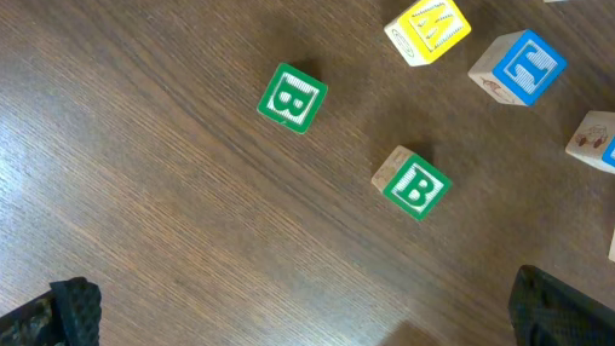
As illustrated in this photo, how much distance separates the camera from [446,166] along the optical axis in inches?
10.09

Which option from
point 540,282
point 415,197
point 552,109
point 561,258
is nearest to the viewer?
point 540,282

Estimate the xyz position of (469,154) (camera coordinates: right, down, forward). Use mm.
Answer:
(104, -12, 255)

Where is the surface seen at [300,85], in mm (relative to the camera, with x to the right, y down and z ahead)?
(-4, -48, 212)

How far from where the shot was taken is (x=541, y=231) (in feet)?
0.88

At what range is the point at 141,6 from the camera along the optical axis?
22.6 centimetres

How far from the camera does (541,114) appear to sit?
251 mm

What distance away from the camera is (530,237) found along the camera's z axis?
10.60 inches

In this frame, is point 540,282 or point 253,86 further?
point 253,86

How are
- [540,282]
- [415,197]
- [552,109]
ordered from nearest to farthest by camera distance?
[540,282] < [415,197] < [552,109]

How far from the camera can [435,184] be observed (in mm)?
227

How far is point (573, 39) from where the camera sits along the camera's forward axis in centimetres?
24.2

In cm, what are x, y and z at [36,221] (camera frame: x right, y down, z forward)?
(-17.9, 3.3, 25.4)

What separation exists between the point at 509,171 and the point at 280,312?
0.18 metres

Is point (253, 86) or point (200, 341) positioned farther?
point (200, 341)

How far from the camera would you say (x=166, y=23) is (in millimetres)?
229

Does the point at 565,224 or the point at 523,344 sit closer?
the point at 523,344

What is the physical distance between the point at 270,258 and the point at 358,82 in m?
0.13

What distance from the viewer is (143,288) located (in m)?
0.27

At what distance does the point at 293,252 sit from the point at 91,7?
0.20 metres

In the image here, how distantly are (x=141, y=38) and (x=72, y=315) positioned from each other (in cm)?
19.3

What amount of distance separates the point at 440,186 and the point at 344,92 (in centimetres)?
8.0

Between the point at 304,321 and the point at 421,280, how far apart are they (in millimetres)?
86
